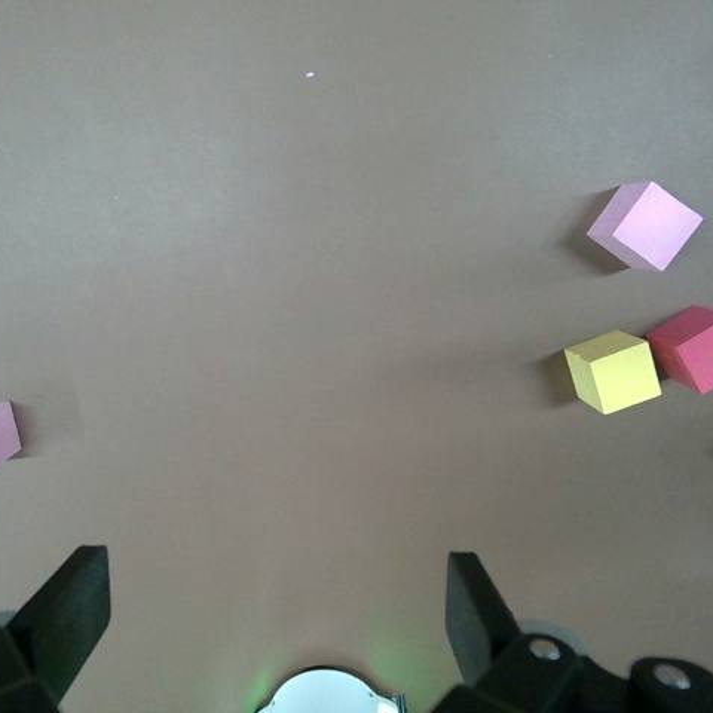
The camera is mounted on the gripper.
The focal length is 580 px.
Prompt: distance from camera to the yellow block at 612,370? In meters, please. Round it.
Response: 0.57 meters

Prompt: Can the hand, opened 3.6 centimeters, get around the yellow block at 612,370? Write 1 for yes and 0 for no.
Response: 0

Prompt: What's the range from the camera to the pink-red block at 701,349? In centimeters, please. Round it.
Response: 57 centimeters

